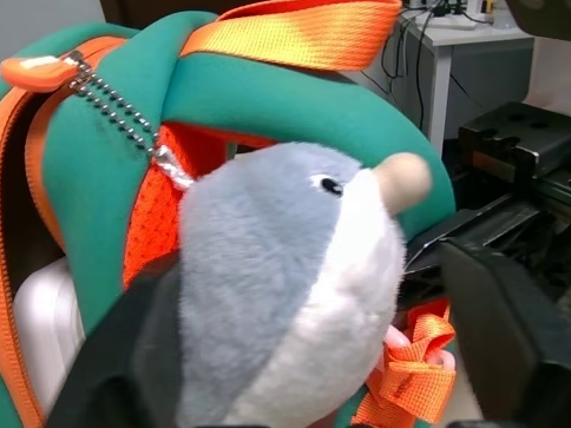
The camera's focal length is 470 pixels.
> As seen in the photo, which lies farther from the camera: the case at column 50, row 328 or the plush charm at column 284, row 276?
case
